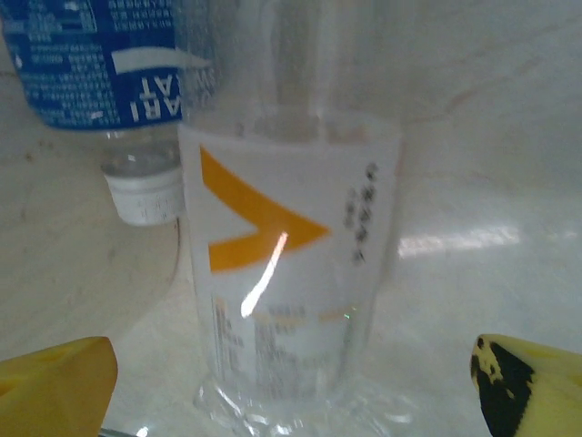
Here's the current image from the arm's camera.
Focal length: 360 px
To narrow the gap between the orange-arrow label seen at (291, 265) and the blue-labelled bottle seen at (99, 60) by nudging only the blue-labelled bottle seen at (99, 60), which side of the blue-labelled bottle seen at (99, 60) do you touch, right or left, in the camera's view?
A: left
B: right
A
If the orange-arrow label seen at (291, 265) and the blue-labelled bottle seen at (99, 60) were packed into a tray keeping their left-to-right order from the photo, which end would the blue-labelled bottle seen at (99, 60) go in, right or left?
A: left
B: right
A
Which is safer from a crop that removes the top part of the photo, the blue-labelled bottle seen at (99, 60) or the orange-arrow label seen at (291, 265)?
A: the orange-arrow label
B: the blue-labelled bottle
A
